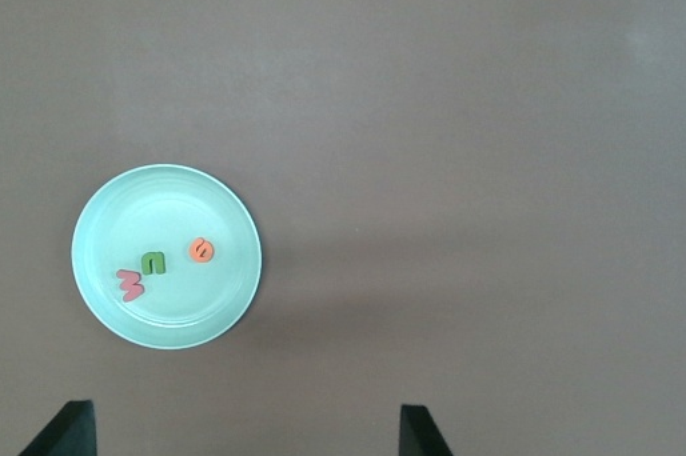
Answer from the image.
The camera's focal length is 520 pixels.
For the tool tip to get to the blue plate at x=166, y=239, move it 4.5 in to the left, 0.0 in up and 15.7 in forward.
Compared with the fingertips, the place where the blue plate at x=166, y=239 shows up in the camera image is higher.
